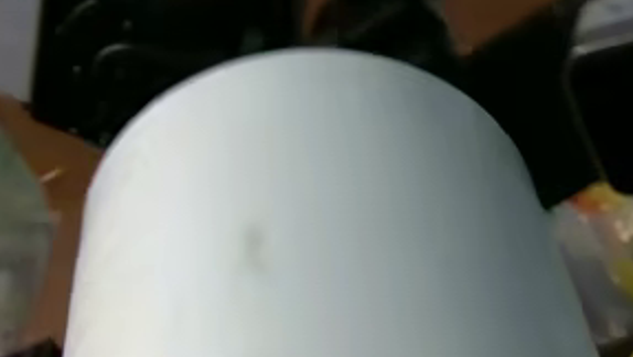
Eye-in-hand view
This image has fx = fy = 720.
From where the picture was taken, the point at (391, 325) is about 7 cm away.
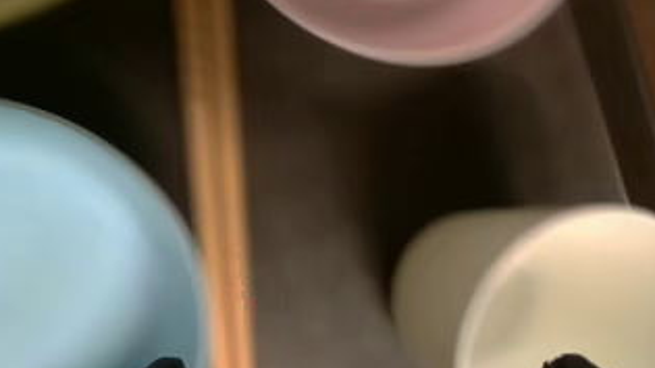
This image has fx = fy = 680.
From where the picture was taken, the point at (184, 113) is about 22 cm away.
